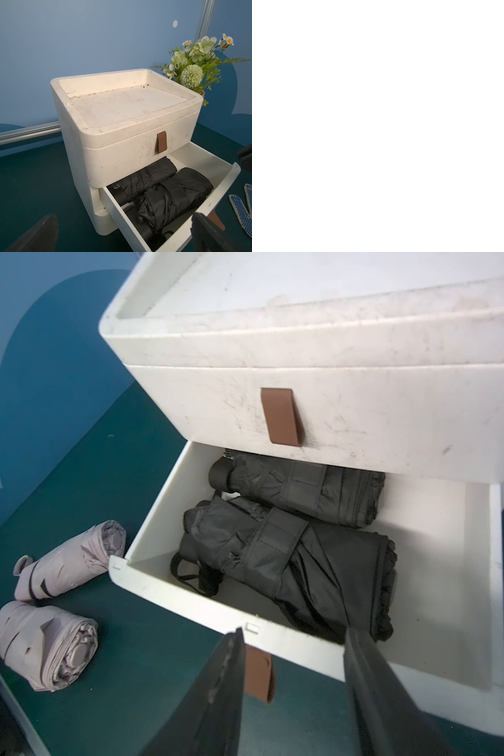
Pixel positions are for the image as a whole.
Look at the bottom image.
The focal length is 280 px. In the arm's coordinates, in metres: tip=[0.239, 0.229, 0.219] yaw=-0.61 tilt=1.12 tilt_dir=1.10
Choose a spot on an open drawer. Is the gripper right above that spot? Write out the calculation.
Open drawer: pixel (191, 603)
Spot straight below the gripper: (323, 674)
Error right in the image ~ -0.083 m
Error up in the image ~ 0.038 m
Image right, in the arm's axes = (cos(yaw), sin(yaw)) = (cos(-0.61), sin(-0.61)) = (0.820, -0.573)
Image up, in the arm's axes = (-sin(yaw), cos(yaw)) = (0.573, 0.820)
Move = error right * image right + error up * image up = -0.083 * (0.820, -0.573) + 0.038 * (0.573, 0.820) = (-0.046, 0.079) m
Goal = tip + move = (0.239, 0.229) + (-0.046, 0.079) = (0.193, 0.308) m
Length of the move = sqrt((-0.046)**2 + 0.079**2) = 0.091 m
Lined up (within 0.02 m)? 0.091 >= 0.02, so no
